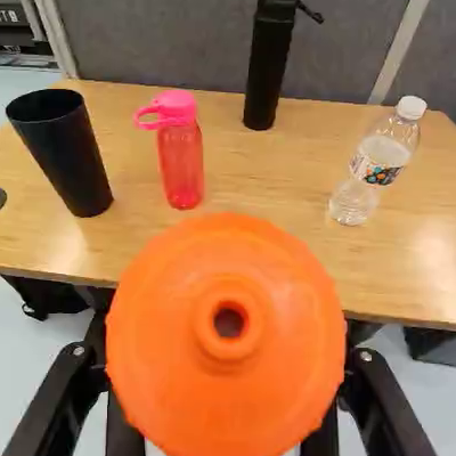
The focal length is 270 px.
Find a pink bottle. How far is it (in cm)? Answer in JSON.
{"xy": [180, 162], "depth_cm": 38.3}
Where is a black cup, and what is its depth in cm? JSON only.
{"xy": [63, 155], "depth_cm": 34.1}
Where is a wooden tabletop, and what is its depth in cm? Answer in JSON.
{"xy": [275, 189], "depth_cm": 48.9}
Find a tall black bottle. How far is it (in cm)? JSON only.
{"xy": [269, 58], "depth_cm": 51.0}
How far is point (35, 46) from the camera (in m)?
2.411
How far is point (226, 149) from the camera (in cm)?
56.8
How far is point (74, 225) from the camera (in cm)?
42.3
